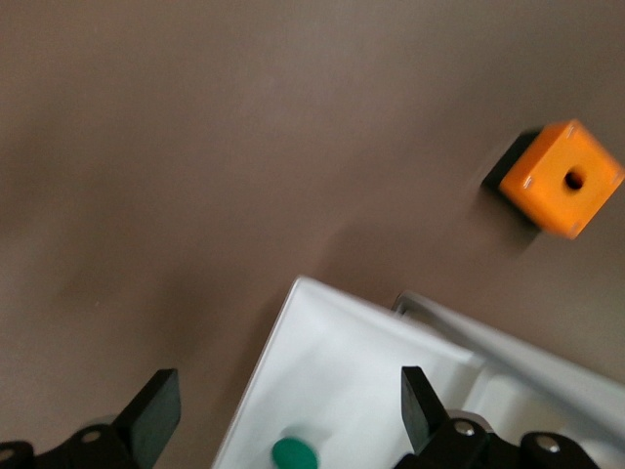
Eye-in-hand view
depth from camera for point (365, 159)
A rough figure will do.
37 centimetres
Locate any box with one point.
(562, 178)
